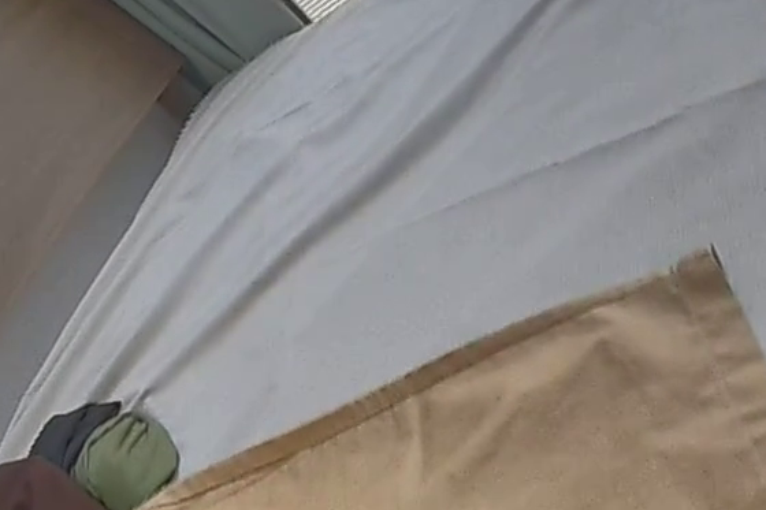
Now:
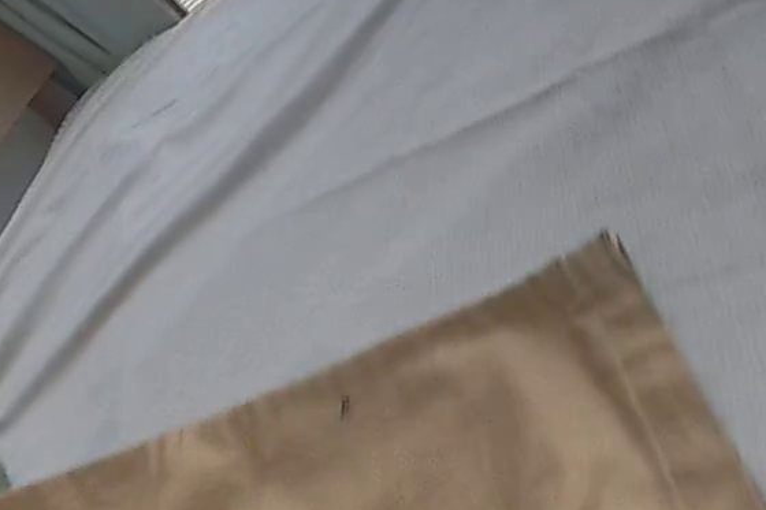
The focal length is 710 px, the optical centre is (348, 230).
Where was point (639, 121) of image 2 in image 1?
[732, 154]
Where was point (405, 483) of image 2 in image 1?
[543, 424]
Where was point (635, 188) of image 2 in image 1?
[727, 208]
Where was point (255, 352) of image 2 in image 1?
[407, 326]
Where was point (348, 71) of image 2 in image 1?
[481, 91]
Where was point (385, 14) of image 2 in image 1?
[513, 40]
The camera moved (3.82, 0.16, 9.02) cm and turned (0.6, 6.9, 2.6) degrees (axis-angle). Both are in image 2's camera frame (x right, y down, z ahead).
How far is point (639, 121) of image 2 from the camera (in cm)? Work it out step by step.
Same point in image 1: (732, 154)
Lens distortion: too large to triangulate
Depth ≈ 30.5 cm
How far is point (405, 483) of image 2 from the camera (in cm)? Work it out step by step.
Same point in image 1: (543, 424)
Lens distortion: too large to triangulate
Depth ≈ 25.3 cm
